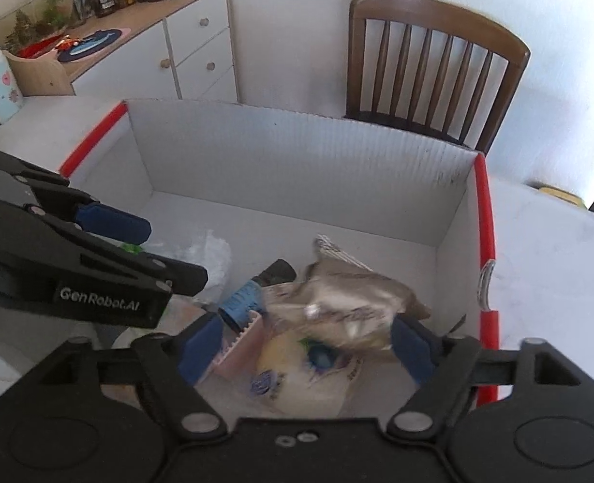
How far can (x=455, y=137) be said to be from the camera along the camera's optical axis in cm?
91.5

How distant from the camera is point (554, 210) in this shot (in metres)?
0.324

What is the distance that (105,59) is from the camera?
0.538 metres

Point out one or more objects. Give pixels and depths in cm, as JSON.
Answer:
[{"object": "blurred tan packet", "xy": [350, 301], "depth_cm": 20.6}]

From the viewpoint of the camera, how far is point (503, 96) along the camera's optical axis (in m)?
0.725

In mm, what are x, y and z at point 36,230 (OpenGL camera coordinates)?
(-95, 4, -107)

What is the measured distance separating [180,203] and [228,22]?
32.67 inches

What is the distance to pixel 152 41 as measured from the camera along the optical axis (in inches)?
25.36

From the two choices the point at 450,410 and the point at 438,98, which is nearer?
the point at 450,410

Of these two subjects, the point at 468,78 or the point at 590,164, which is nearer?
the point at 468,78

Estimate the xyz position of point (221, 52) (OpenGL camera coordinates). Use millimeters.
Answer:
(-222, 547, -931)

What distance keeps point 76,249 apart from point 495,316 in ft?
0.581

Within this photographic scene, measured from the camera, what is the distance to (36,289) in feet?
0.295

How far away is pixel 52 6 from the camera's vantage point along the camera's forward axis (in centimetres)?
54.3

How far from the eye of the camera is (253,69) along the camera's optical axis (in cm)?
104.9

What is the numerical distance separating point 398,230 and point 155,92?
674 millimetres

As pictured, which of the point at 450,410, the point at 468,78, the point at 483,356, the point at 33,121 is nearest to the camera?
the point at 450,410

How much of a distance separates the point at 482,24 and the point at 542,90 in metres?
0.293
